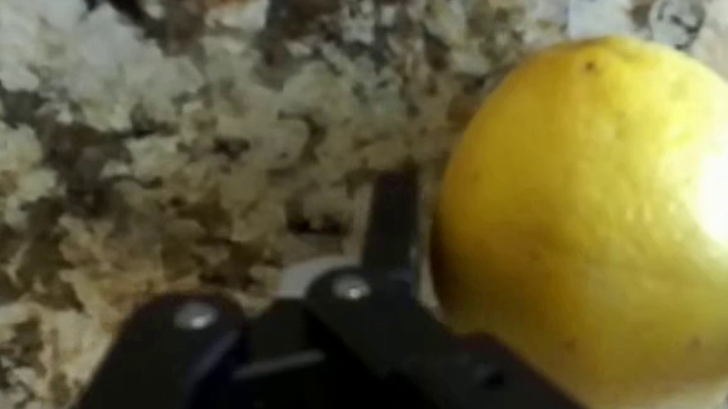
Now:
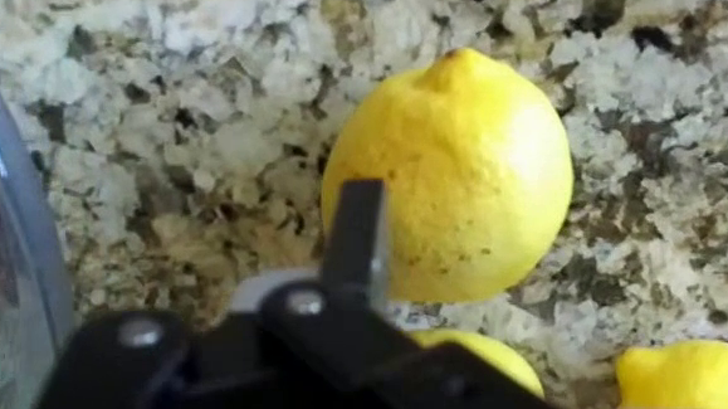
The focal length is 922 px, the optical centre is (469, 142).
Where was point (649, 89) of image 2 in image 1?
[95, 76]
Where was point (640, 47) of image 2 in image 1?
[90, 2]
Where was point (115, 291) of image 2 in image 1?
out of view
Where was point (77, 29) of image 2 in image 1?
out of view
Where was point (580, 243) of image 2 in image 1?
out of view
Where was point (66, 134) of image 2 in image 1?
out of view
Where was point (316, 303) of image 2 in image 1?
on the gripper
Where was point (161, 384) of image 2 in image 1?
on the gripper
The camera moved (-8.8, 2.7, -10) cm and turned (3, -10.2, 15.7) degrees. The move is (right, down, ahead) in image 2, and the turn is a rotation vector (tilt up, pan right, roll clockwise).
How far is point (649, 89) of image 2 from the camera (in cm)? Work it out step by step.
In image 1: (95, 76)
Lens distortion: small
With the camera's turn undone = (95, 76) rotated by (-3, 10.2, -15.7) degrees = (276, 203)
Disparity in x = 276 - 649 = -373 px
Pixels from centre = 276 - 469 = -193 px
Depth = (focal length * move right - pixels from centre * move ahead) / disparity = (922 * (-8.8) - (-193) * (-10)) / (-373) = (-8113.6 - 1930) / (-373) = -10043.6 / (-373) = 26.9 cm
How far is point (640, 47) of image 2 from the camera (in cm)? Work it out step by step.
In image 1: (90, 2)
Lens distortion: small
With the camera's turn undone = (90, 2) rotated by (-3, 10.2, -15.7) degrees = (254, 137)
Disparity in x = 254 - 640 = -386 px
Pixels from centre = 254 - 469 = -215 px
Depth = (focal length * move right - pixels from centre * move ahead) / disparity = (922 * (-8.8) - (-215) * (-10)) / (-386) = (-8113.6 - 2150) / (-386) = -10263.6 / (-386) = 26.6 cm
